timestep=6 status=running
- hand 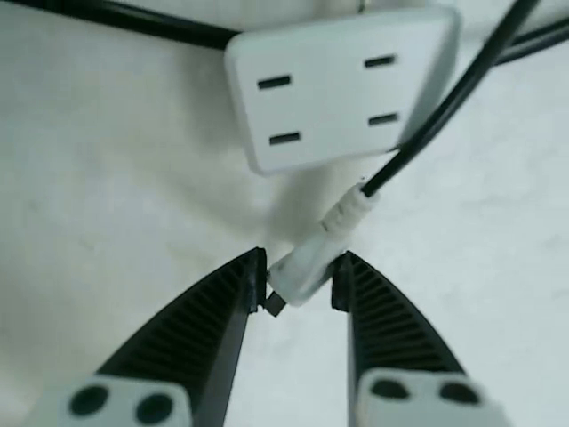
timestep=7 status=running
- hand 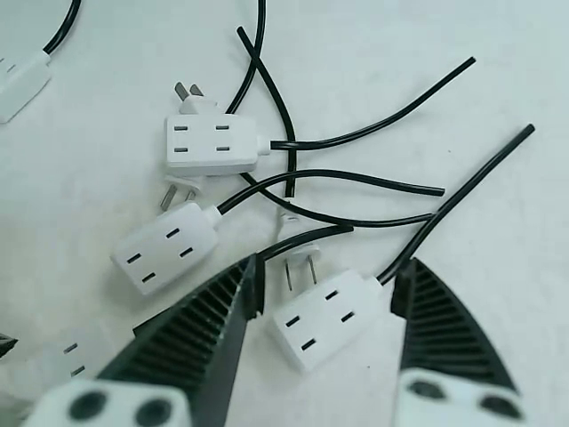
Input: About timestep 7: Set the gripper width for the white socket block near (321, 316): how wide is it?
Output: 1.2in
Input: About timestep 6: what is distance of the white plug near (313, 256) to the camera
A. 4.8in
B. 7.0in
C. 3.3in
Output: A
